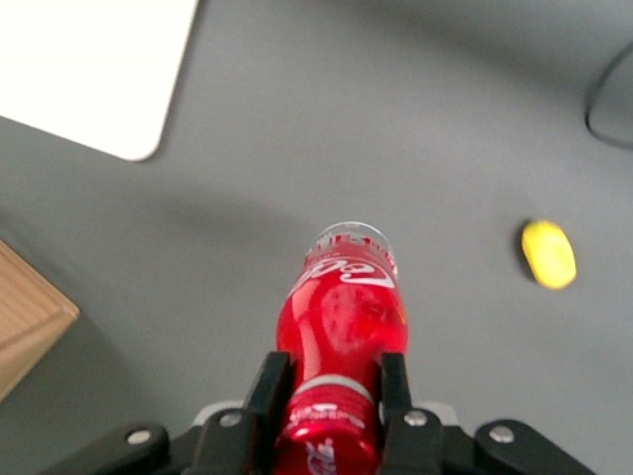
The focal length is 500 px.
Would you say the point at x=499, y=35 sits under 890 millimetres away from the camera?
Yes
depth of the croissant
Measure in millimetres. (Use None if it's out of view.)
None
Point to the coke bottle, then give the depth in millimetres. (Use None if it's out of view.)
x=339, y=345, 142 millimetres
